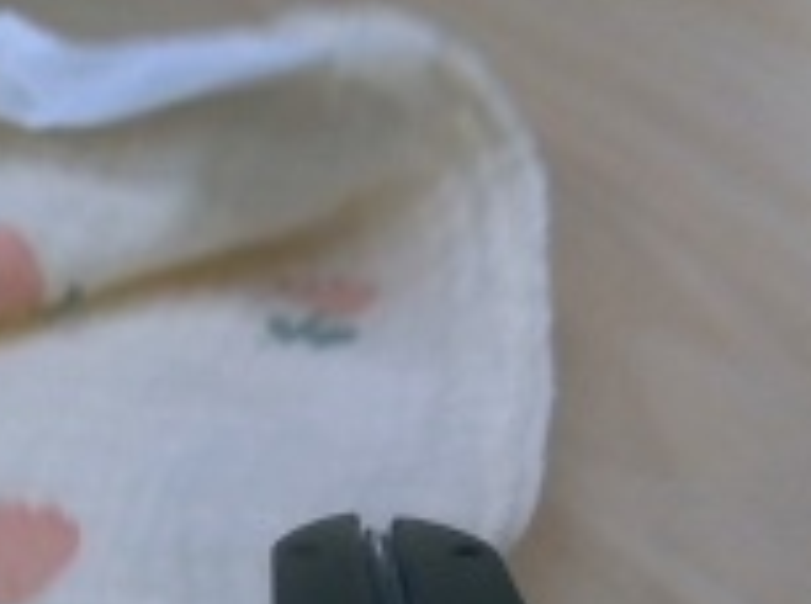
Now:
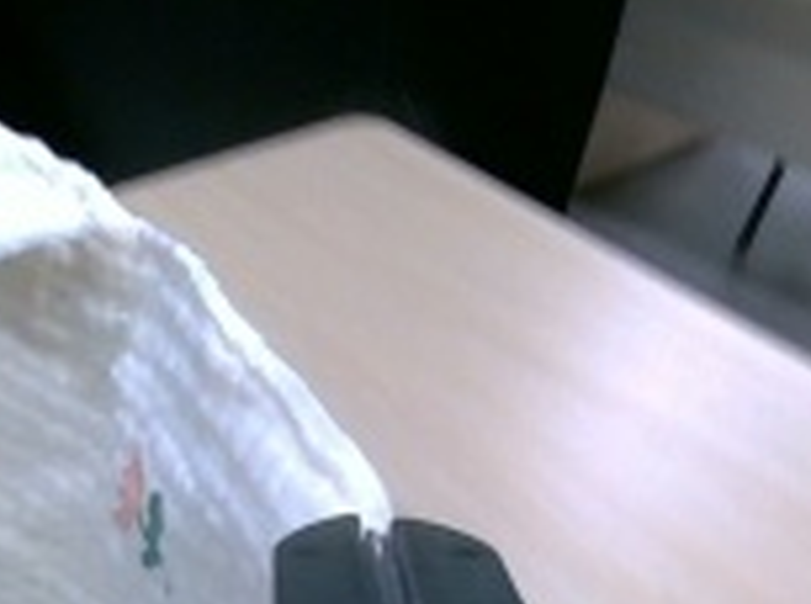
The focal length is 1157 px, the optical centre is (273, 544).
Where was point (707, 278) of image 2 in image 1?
out of view
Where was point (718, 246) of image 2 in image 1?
out of view
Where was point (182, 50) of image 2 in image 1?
out of view
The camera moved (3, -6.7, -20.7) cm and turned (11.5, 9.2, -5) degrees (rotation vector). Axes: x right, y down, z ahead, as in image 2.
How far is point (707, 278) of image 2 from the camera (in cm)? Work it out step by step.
Same point in image 1: out of view, so can't triangulate
Estimated depth ≈ 177.7 cm
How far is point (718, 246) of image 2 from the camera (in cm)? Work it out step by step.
Same point in image 1: out of view, so can't triangulate
Estimated depth ≈ 184.5 cm
